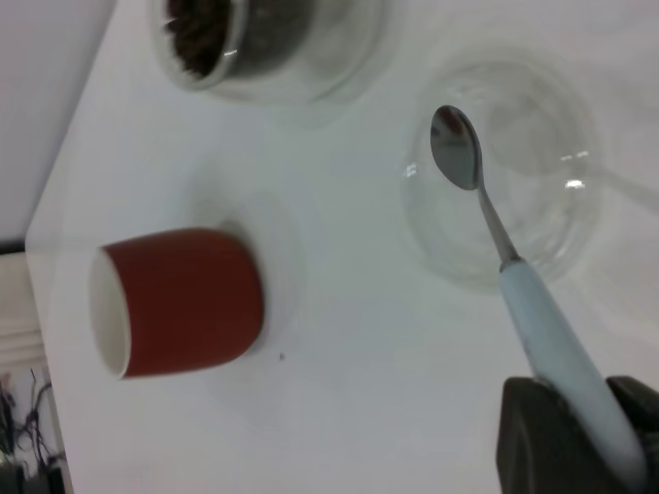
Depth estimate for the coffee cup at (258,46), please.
0.253 m
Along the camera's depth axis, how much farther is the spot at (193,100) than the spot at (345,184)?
0.124 m
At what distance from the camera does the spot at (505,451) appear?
0.126 m
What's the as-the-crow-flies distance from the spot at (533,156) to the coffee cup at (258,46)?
0.115 m
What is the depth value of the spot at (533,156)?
0.222 m
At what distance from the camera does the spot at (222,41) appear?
0.249 m
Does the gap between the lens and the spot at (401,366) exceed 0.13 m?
yes
